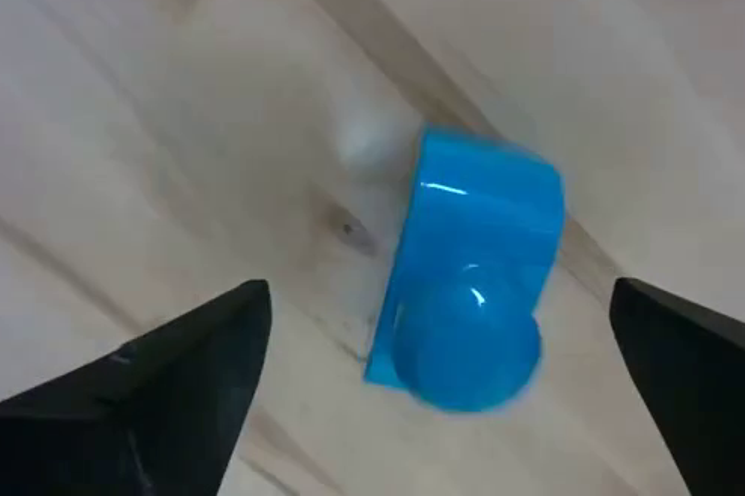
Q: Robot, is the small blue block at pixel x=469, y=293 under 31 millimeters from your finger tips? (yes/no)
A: Yes.
